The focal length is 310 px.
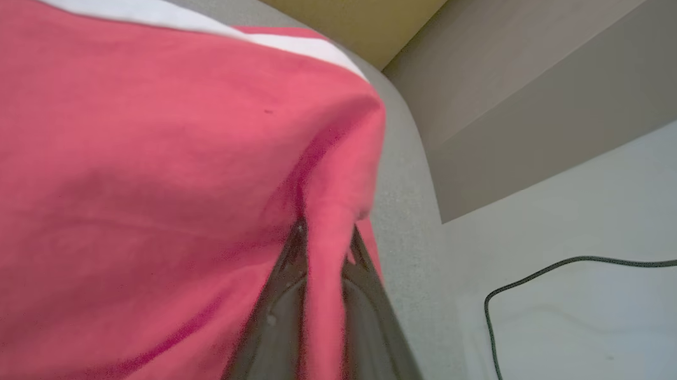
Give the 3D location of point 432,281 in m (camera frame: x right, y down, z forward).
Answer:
(0.080, 0.079, 0.271)

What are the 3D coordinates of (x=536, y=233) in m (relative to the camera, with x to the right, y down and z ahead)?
(0.329, 0.073, 0.535)

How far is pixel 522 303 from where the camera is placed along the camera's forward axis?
1.730 feet

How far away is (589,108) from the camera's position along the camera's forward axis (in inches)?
14.94

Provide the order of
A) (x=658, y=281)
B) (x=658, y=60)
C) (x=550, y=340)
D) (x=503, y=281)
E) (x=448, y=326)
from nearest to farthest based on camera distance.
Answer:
(x=448, y=326), (x=658, y=60), (x=658, y=281), (x=550, y=340), (x=503, y=281)

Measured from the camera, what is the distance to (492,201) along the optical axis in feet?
1.94

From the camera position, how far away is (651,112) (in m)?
0.40

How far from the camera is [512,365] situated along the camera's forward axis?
0.52 m

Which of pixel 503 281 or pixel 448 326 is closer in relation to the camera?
pixel 448 326

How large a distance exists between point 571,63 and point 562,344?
0.40 meters

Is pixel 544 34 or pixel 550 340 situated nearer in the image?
pixel 544 34

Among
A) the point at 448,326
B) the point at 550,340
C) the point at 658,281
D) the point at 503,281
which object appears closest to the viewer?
the point at 448,326

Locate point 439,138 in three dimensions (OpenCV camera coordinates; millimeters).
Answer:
(130, -67, 419)

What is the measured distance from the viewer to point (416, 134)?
1.291ft

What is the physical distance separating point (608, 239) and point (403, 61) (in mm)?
390

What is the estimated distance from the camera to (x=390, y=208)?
279 millimetres

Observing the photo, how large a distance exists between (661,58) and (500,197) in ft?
0.99

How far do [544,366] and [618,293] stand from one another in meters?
0.15

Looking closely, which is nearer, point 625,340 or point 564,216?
point 625,340

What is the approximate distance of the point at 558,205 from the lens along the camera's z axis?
518 mm

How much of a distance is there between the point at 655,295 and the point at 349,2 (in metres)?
0.54

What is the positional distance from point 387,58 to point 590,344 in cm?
50.4

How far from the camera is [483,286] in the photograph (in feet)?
1.92
